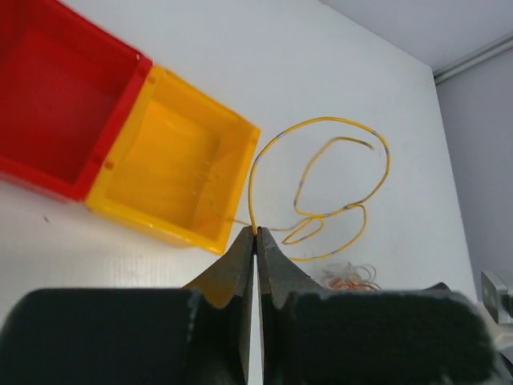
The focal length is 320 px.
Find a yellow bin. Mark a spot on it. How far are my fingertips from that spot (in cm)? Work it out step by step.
Where the fingertips would meet: at (255, 233), depth ≈ 14.9 cm
Yellow bin: at (171, 176), depth ≈ 34.6 cm
Ahead = object depth - fingertip depth = 34.6 - 14.9 = 19.7 cm
Right of the fingertips ≈ -9.4 cm
Down from the fingertips ≈ -4.0 cm
Distance = √(ahead² + right² + down²) = √(19.7² + (-9.4)² + (-4.0)²) = 22.2 cm
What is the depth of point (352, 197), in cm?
51.2
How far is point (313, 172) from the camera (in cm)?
47.2
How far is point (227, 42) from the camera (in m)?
0.431
